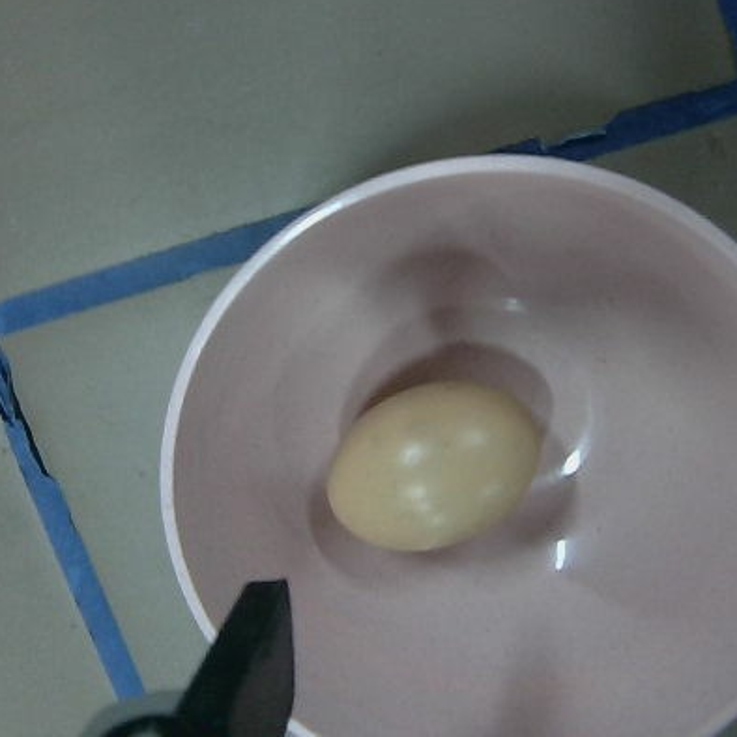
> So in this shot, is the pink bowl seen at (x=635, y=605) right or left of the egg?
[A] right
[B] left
[A]
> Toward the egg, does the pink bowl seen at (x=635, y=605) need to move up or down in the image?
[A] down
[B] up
[B]
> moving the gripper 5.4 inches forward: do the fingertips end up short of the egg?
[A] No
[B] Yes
[A]
